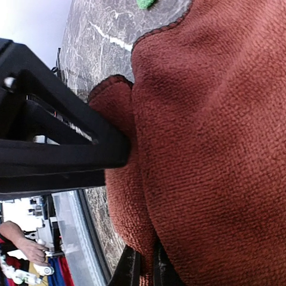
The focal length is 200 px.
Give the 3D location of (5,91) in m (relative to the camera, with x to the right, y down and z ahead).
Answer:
(-0.062, -0.023, 0.075)

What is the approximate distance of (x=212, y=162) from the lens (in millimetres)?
70

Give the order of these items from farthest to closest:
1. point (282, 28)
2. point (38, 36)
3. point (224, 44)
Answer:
point (38, 36), point (224, 44), point (282, 28)

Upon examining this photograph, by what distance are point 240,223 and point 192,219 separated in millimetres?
18

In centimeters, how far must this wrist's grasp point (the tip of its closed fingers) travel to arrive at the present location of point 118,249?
11.0

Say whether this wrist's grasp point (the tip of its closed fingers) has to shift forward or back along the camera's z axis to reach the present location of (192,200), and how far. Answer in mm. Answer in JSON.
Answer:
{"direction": "back", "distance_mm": 21}

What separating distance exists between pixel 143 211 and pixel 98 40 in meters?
0.202

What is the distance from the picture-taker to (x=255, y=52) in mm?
60

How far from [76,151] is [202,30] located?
0.078 metres

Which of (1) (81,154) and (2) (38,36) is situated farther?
(2) (38,36)

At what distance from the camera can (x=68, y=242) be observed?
495 millimetres

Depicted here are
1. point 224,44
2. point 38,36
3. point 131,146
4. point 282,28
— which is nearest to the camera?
point 282,28

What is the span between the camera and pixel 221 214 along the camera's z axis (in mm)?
66

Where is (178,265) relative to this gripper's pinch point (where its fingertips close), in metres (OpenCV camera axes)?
(0.012, -0.006, -0.027)

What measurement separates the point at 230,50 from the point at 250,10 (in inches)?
0.74

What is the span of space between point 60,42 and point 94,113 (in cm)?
58.2

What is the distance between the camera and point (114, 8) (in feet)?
0.567

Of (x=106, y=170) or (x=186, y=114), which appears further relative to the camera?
(x=106, y=170)

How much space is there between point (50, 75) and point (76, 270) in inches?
20.88

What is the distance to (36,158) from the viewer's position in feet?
0.236

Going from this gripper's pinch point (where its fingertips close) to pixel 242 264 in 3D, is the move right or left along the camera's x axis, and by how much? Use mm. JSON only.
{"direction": "right", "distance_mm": 33}

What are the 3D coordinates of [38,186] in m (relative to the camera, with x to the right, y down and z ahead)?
(-0.055, 0.023, 0.097)

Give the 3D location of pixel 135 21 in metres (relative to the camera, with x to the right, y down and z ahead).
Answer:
(-0.005, -0.092, 0.137)

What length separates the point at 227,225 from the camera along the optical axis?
6.4 cm

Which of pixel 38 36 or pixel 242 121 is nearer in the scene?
pixel 242 121

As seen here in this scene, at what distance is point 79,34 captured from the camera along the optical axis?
0.299m

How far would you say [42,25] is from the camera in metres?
0.474
